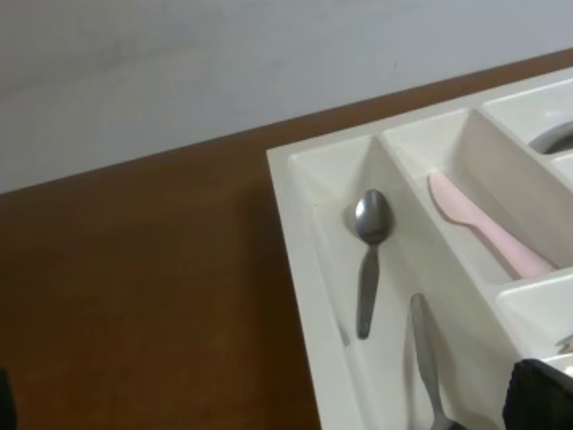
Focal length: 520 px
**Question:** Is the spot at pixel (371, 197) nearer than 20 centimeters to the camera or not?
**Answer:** no

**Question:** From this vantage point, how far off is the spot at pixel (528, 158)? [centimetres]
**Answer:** 35.4 centimeters

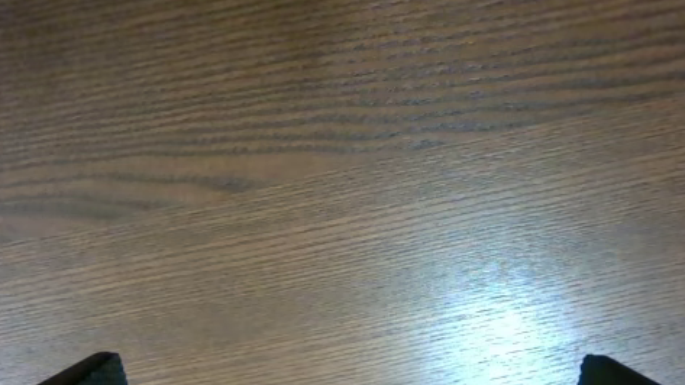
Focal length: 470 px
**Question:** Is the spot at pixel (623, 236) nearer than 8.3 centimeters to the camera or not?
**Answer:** no

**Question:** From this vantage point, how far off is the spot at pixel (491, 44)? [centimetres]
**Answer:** 17.4 centimeters

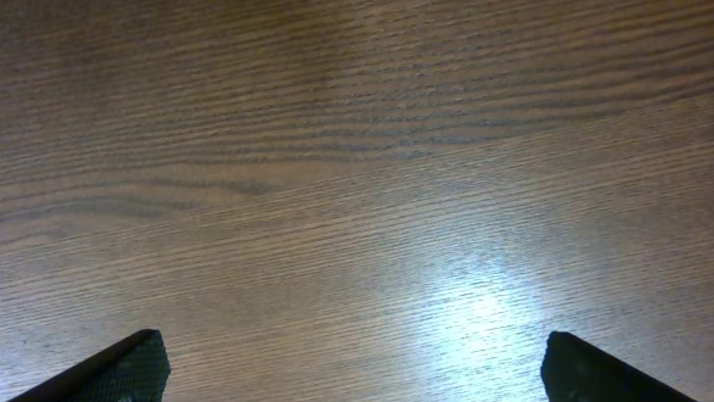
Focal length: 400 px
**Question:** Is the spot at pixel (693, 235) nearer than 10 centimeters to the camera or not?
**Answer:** no

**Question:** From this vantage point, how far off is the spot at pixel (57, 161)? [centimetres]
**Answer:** 17.2 centimeters

